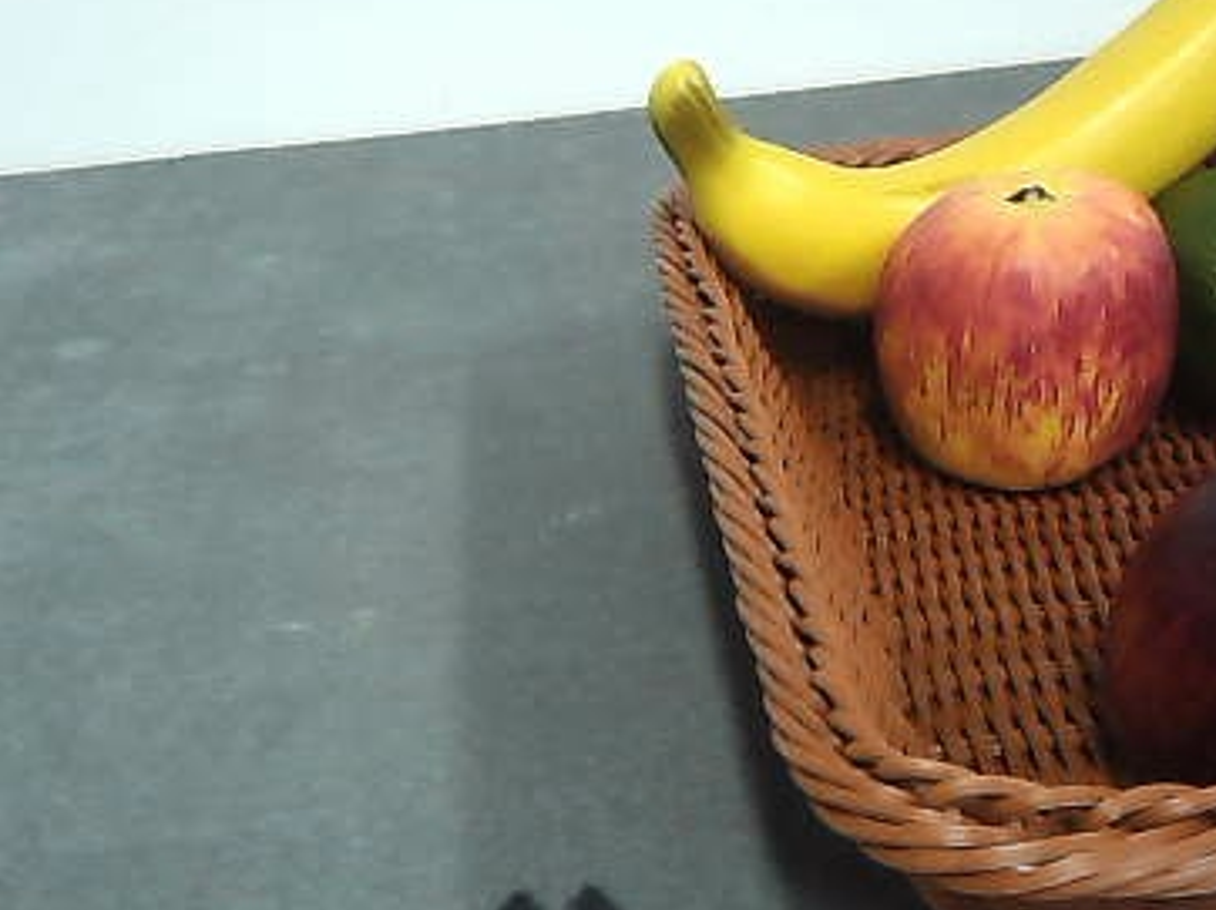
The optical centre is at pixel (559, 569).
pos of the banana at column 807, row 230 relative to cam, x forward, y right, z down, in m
(0.387, 0.063, -0.086)

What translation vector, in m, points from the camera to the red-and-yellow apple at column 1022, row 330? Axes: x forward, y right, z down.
(0.338, 0.102, -0.053)

